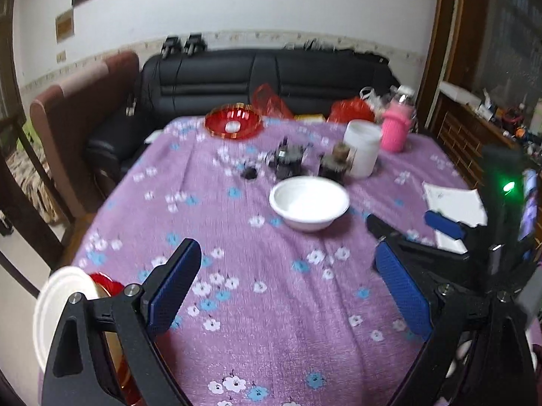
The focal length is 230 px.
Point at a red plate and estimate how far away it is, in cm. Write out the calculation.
Location: (232, 121)
Opposite edges: (204, 121), (261, 121)
Span in the image = 261 - 204 = 57 px
Physical span ~ 16.5 cm
Distance = focal length * physical span / span in the image = 230 * 16.5 / 57 = 66.6 cm
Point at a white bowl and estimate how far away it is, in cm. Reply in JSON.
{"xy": [309, 203], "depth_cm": 42.8}
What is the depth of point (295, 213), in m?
0.411
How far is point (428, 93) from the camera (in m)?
1.445
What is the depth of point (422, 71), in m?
1.589
